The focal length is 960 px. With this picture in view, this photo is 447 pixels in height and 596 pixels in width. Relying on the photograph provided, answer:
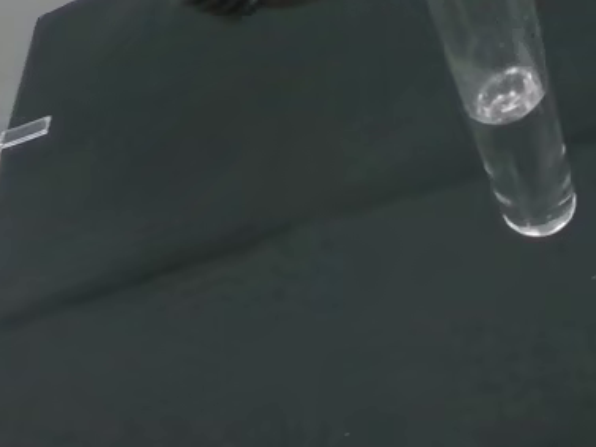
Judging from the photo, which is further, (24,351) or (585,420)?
(24,351)

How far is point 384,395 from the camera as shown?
0.46m

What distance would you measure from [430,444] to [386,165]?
17.3 centimetres

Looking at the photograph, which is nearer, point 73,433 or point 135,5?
point 73,433

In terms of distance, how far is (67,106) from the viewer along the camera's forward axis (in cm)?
71.8

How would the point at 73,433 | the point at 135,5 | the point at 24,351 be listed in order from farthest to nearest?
the point at 135,5 → the point at 24,351 → the point at 73,433

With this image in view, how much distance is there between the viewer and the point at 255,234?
1.820 ft

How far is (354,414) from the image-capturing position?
1.498 feet

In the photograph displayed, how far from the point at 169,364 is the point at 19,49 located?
126.5cm

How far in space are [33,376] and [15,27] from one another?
117.3 centimetres

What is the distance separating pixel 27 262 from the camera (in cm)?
62.5

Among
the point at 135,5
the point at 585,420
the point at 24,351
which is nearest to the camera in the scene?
the point at 585,420

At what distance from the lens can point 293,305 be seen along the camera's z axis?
51.1 centimetres

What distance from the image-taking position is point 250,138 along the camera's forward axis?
60.8cm

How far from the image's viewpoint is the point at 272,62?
0.65 m

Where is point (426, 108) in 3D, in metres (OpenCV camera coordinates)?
(0.074, -0.067, 0.560)

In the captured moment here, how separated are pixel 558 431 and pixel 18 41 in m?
1.42

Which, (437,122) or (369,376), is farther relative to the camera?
(437,122)

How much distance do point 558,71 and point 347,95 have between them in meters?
0.13

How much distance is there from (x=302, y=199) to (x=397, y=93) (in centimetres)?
8.8

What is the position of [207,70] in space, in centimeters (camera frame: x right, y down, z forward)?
(-6.3, -10.8, 67.2)

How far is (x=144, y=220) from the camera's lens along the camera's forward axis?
60.2cm

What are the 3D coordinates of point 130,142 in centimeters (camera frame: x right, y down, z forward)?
(-11.5, -5.6, 65.7)
